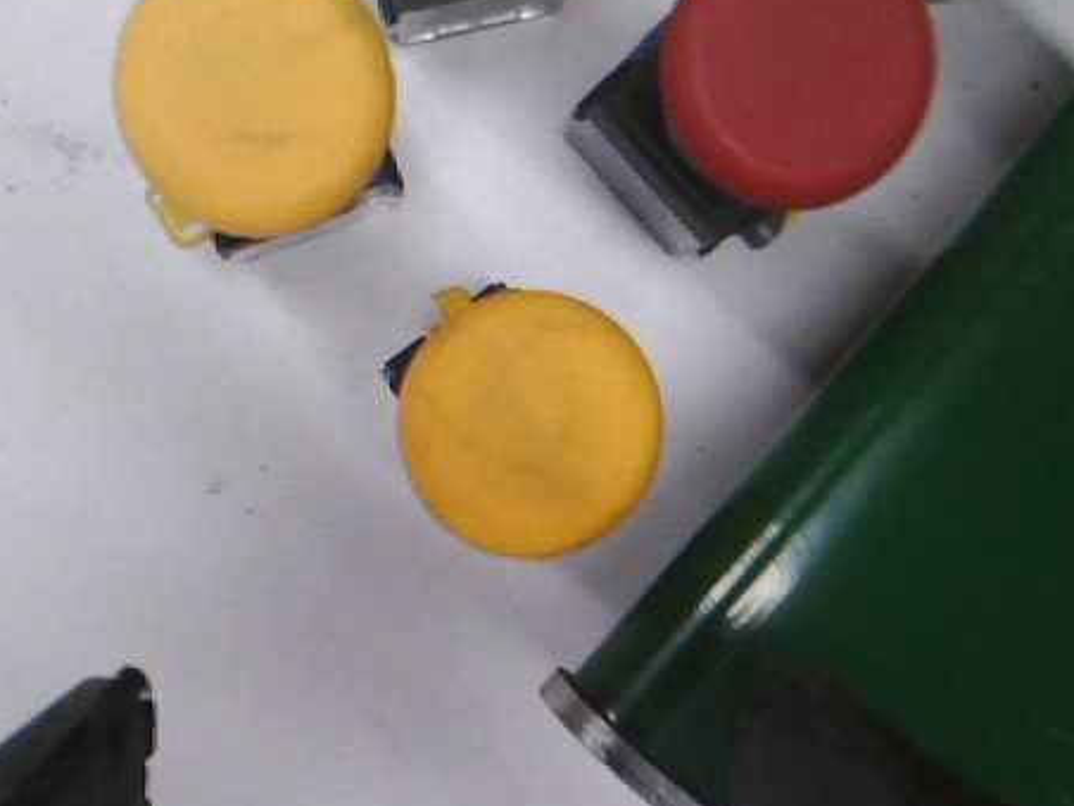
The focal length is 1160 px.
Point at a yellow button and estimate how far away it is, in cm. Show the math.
Location: (255, 84)
Edge pixels: (117, 102), (393, 102)
Span in the image = 393 − 117 = 276 px
Physical span ≈ 3.7 cm
Distance from the camera = focal length × physical span / span in the image = 1160 × 3.7 / 276 = 15.6 cm
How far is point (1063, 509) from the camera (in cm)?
17.6
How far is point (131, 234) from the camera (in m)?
0.23
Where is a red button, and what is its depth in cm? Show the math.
Location: (794, 67)
Edge pixels: (661, 87), (932, 87)
Span in the image = 932 − 661 = 271 px
Physical span ≈ 3.7 cm
Distance from the camera = focal length × physical span / span in the image = 1160 × 3.7 / 271 = 15.8 cm
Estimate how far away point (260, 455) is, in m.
0.24
